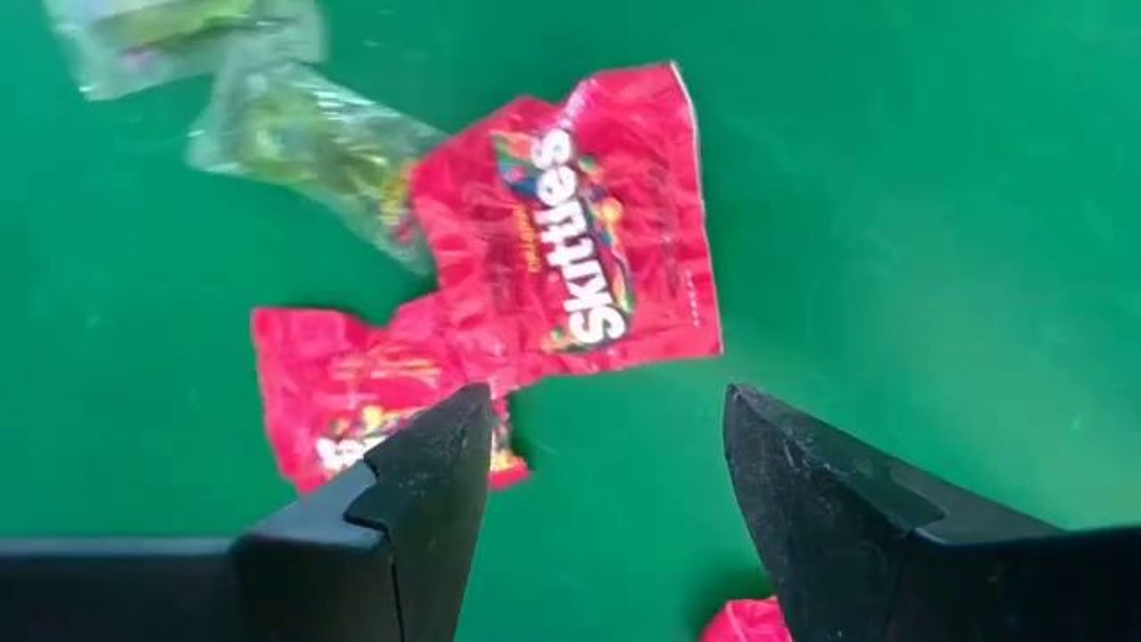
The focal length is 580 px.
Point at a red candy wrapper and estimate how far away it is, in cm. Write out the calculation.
Pixel: (560, 205)
Opposite edges: (433, 253), (703, 205)
Size in pixels = sqrt((703 - 433)^2 + (253 - 205)^2) = 274 px
Real size: about 7.3 cm
Depth = focal length * real size / size in pixels = 580 * 7.3 / 274 = 15.5 cm
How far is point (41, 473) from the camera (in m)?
0.213
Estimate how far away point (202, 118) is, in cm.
16.6
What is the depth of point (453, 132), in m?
0.159
